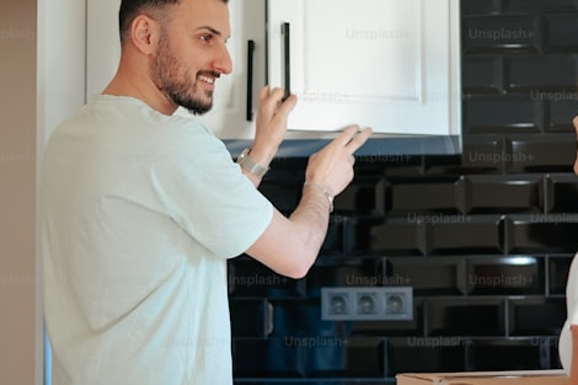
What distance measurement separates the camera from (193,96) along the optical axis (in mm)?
1902

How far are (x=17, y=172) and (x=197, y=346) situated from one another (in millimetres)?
1309

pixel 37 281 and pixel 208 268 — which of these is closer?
pixel 208 268

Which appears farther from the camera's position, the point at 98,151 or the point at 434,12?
the point at 434,12

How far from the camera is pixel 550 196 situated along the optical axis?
102 inches

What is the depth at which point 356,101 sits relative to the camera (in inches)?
90.5

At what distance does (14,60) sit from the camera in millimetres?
2855

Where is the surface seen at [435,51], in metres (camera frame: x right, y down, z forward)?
(0.35, -0.34, 2.33)

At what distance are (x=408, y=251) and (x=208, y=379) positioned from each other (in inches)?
41.2

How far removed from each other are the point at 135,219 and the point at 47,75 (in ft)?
2.39

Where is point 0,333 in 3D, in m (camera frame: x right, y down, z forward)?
(-0.80, 0.40, 2.79)

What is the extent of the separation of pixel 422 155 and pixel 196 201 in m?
1.11

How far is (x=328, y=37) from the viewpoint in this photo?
2.31m

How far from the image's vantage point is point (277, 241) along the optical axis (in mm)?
1725

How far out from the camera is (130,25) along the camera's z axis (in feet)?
6.18

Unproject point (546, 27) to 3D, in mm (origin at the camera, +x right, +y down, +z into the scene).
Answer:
(701, -449, 2633)

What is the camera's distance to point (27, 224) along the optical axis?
282 centimetres

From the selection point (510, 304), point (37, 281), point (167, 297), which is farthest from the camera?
point (510, 304)

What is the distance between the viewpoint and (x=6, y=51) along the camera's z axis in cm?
287

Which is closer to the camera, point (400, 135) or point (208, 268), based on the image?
point (208, 268)

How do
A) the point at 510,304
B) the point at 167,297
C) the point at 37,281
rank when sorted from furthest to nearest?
the point at 510,304
the point at 37,281
the point at 167,297

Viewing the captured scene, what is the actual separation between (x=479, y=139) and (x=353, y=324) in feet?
1.99

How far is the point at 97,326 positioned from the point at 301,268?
0.37 m
